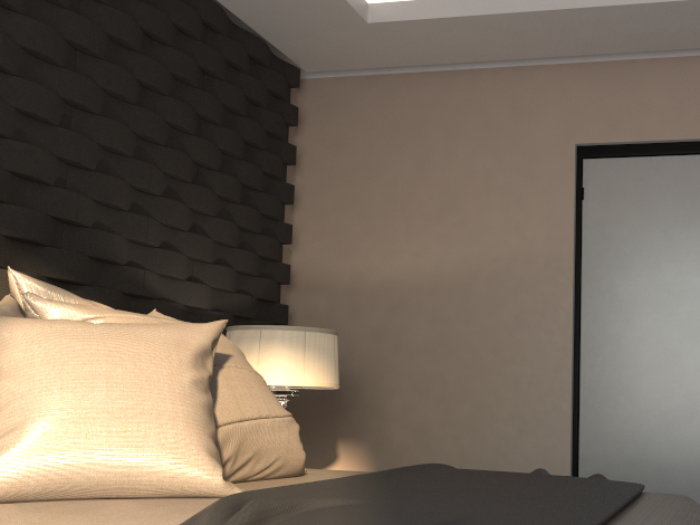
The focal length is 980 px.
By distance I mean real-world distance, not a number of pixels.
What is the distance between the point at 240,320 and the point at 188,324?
7.82ft

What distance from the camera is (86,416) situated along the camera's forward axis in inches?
75.5

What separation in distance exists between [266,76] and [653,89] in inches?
72.4

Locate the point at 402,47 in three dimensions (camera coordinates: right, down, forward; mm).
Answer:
(253, -1017, 4721)

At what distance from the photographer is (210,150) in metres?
4.30

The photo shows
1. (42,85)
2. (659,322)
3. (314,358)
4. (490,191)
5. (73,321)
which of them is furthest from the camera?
(490,191)

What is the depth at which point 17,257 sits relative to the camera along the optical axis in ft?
10.8

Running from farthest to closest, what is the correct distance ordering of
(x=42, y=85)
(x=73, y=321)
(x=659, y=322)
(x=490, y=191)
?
(x=490, y=191) → (x=659, y=322) → (x=42, y=85) → (x=73, y=321)

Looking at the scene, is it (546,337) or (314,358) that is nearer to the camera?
(314,358)

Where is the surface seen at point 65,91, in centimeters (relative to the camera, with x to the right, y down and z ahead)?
(-92, -56, 349)

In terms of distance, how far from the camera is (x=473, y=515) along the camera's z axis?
162cm

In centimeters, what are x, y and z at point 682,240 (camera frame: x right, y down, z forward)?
(155, -11, 443)

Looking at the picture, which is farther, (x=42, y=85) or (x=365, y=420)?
(x=365, y=420)

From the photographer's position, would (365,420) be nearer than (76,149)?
No

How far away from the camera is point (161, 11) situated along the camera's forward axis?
399cm

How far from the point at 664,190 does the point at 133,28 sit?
240cm

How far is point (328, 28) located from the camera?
180 inches

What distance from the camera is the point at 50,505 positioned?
1859 millimetres

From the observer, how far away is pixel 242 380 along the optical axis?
2.43m

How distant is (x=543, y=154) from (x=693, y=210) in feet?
2.55

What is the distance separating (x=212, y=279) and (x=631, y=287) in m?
1.89

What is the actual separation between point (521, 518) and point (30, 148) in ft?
7.40

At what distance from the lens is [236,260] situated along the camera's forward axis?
4516mm
